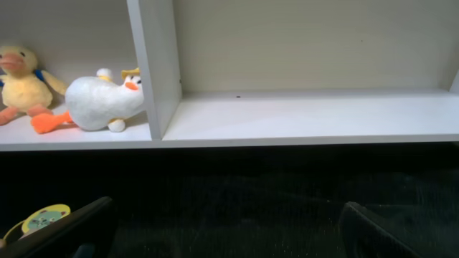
(1) Project the fingertip-to-white duck @ (107,104) vector onto the approach axis: how long is it, in centimetres?
Solution: 22.3
(2) right of the claw: the white duck @ (107,104)? Reply YES or NO.
Solution: NO
